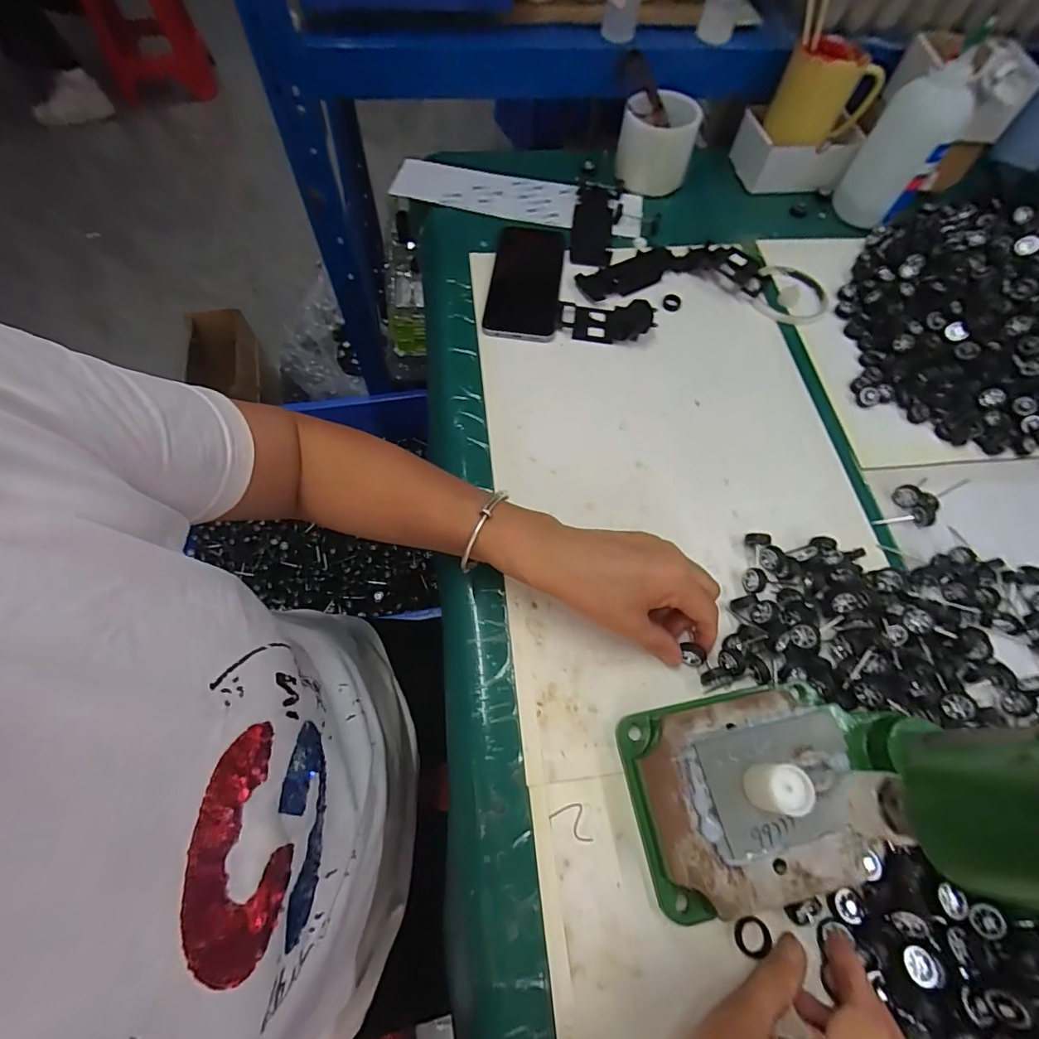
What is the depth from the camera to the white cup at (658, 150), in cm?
58.8
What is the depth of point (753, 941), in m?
0.289
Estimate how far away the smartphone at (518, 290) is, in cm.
52.6
